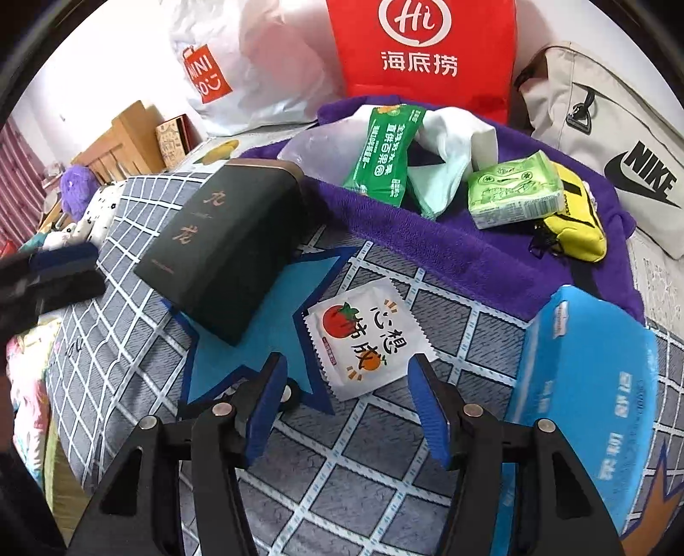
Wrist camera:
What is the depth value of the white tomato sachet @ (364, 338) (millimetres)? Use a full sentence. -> The camera is separated from the white tomato sachet @ (364, 338) by 152 millimetres.
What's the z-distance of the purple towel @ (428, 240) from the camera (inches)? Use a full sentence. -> The camera is separated from the purple towel @ (428, 240) by 6.0 inches.
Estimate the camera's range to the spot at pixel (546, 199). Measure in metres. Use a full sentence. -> The estimated depth of the spot at pixel (546, 199) from the camera is 0.130 metres.
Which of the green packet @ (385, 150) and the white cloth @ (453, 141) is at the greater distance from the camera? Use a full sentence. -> Between the green packet @ (385, 150) and the white cloth @ (453, 141), the more distant from the lens is the green packet.
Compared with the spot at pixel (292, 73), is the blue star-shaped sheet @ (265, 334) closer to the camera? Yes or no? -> Yes.
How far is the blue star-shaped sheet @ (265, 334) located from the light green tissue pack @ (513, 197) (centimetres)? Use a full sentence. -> A string stretched from the blue star-shaped sheet @ (265, 334) to the light green tissue pack @ (513, 197) would measure 19.3 centimetres.
